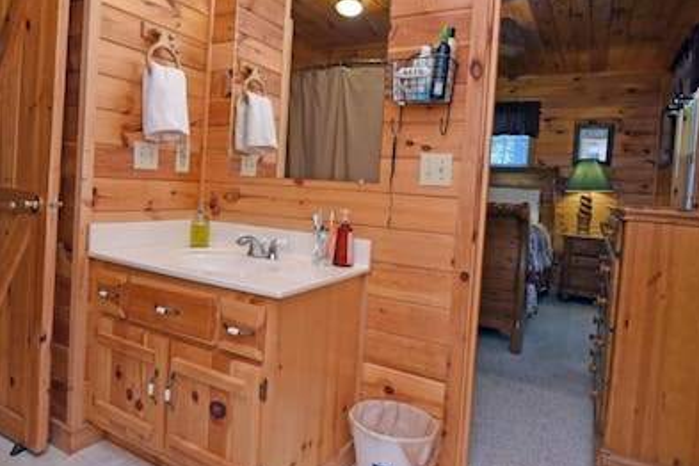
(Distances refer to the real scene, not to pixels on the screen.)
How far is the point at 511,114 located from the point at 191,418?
4.97 m

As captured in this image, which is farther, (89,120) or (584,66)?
(584,66)

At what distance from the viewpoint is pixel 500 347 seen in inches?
134

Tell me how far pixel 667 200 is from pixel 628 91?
1.29 m

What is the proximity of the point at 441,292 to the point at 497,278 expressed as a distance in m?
1.77

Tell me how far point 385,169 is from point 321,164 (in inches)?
12.5

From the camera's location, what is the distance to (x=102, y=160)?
1.77 metres

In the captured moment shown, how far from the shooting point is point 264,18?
2019mm

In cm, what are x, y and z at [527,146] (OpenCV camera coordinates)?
(209, -104, 536)

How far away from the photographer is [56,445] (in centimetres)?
184

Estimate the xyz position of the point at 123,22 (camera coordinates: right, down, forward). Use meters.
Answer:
(-0.91, -0.85, 1.75)

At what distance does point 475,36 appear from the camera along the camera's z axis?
5.05 ft

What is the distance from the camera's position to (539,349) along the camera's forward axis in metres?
3.41

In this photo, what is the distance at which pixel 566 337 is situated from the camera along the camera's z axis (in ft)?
12.3

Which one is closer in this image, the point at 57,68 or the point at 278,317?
the point at 278,317

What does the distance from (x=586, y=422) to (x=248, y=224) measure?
1.92 meters

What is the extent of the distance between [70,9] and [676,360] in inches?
103

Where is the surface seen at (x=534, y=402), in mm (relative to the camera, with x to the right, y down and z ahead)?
(984, 896, 2527)

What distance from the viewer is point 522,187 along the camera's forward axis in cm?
541

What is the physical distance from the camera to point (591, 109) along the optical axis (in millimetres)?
5101

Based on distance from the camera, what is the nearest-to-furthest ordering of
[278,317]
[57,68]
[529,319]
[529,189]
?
[278,317]
[57,68]
[529,319]
[529,189]

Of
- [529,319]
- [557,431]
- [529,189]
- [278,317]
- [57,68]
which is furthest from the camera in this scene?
[529,189]
